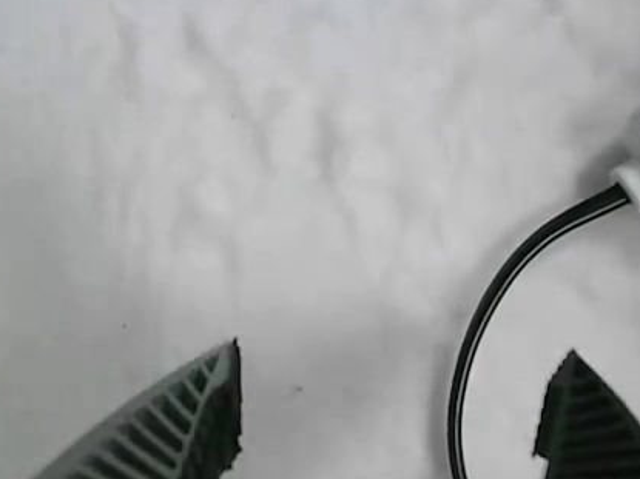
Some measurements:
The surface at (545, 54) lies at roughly 16 centimetres from the camera.
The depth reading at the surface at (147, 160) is 17 centimetres.
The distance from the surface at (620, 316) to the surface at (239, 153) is 9 centimetres.
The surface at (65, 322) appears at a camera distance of 16 centimetres.
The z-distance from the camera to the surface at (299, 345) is 15 centimetres.
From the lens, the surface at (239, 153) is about 16 centimetres away.
